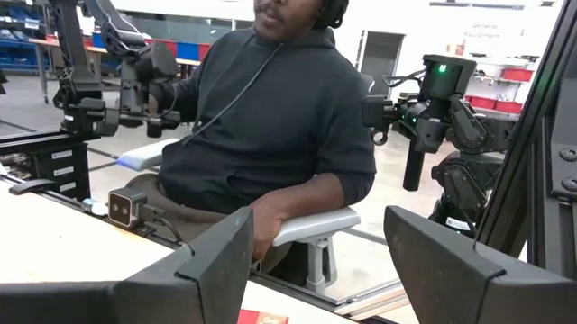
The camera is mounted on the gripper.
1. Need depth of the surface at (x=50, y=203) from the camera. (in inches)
Estimated at 17.9 inches.
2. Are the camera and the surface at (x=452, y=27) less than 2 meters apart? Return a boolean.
False
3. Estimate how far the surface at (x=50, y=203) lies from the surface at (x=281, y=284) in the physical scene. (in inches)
Roughly 15.4 inches.
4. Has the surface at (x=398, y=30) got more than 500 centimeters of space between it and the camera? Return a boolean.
False
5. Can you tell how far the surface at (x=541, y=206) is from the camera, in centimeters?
Somewhere near 20.0 centimeters.
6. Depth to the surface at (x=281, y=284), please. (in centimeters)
35.3 centimeters, roughly.
